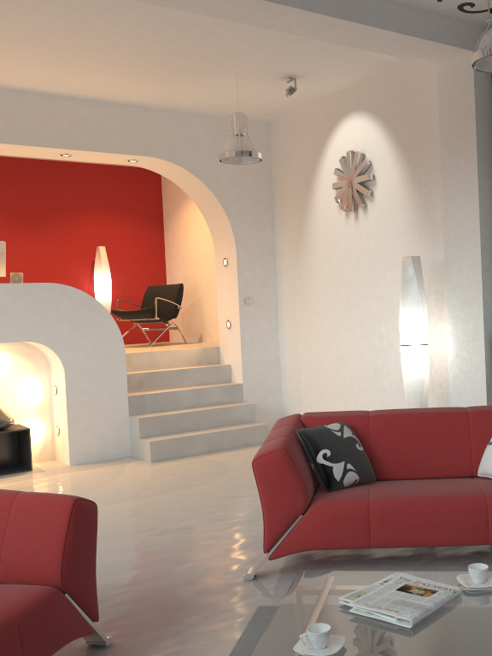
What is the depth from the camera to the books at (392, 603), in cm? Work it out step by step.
Edges: (339, 601), (460, 590)
Real size parallel to the image plane ≈ 44.8 cm
Size in the image = sqrt((460 - 339)^2 + (601 - 590)^2) = 121 px
Focal length ≈ 760 px
Distance from the camera = focal length * real size / size in the image = 760 * 44.8 / 121 = 281.4 cm
